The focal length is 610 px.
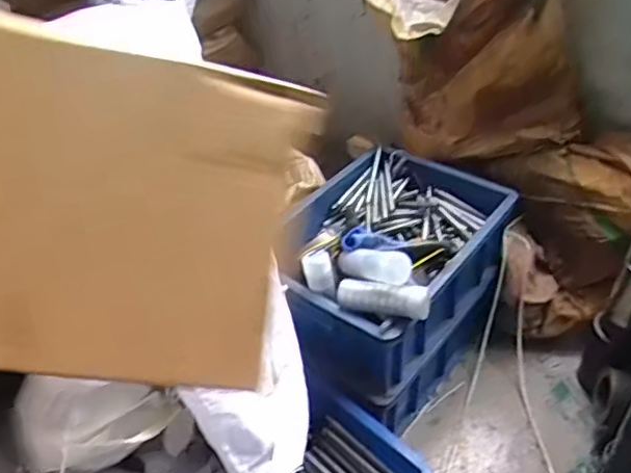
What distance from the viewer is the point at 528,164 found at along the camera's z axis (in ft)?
3.800

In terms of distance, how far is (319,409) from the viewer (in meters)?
0.949

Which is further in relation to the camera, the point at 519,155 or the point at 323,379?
the point at 519,155

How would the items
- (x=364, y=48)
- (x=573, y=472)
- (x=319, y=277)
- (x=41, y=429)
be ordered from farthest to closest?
(x=364, y=48), (x=573, y=472), (x=319, y=277), (x=41, y=429)

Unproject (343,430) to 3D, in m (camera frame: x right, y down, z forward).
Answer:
(0.043, 0.294, 0.922)

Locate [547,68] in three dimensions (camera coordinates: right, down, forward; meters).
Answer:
(0.417, -0.303, 1.089)

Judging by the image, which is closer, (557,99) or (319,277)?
(319,277)

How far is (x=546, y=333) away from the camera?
112.9 cm

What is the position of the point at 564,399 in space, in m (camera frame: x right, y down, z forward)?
(0.444, 0.290, 1.073)

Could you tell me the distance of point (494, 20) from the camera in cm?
106.4

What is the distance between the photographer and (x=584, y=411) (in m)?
1.044

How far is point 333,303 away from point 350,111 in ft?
2.802

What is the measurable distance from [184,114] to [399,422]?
0.831 meters

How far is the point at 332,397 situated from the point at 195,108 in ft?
2.198

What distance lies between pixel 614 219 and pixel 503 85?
310 millimetres

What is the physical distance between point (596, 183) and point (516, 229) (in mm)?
160

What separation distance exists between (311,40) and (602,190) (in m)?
0.827

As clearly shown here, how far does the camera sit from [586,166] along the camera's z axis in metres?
1.101

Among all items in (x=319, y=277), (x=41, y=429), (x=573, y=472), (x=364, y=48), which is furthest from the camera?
(x=364, y=48)

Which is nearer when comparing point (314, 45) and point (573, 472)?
point (573, 472)

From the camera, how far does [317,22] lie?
1502 millimetres

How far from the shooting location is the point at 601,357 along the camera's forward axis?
1.010 metres

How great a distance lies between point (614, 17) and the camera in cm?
114.6
